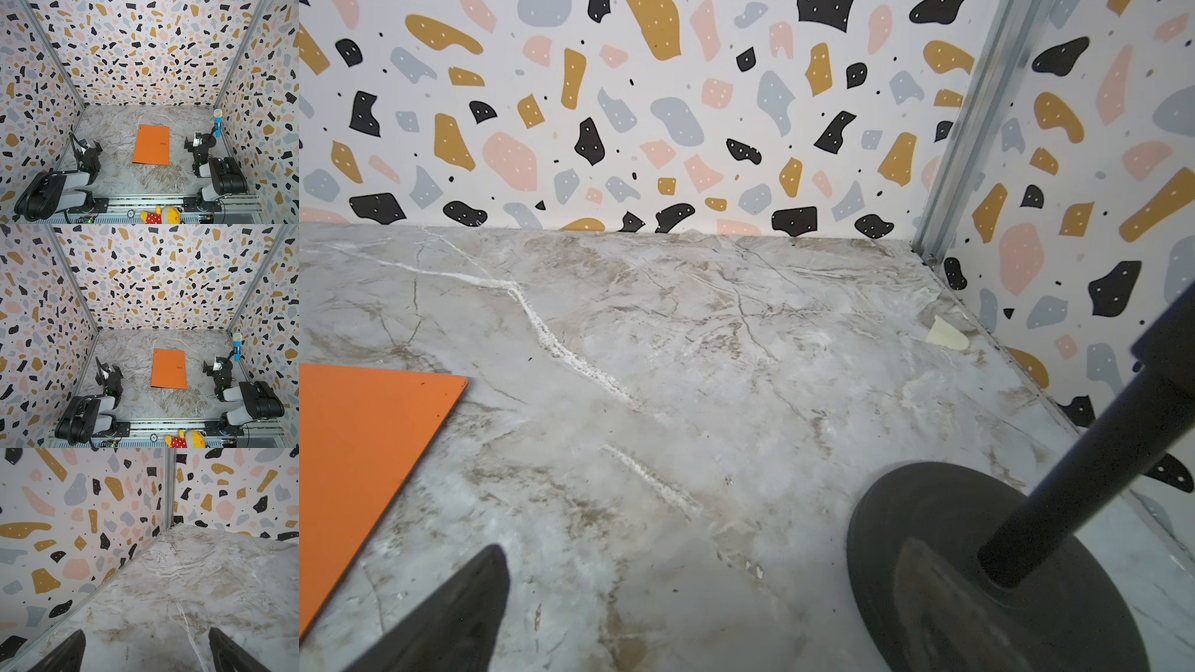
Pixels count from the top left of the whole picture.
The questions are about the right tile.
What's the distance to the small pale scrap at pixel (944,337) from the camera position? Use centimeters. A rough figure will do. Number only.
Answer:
35
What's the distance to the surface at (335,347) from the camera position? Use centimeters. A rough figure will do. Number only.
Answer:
26
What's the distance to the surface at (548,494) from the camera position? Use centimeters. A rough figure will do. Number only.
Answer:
20
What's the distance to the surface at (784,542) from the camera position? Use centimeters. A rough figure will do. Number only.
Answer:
20
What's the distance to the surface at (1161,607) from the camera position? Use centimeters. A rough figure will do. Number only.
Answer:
20
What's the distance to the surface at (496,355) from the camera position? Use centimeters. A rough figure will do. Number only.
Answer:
27
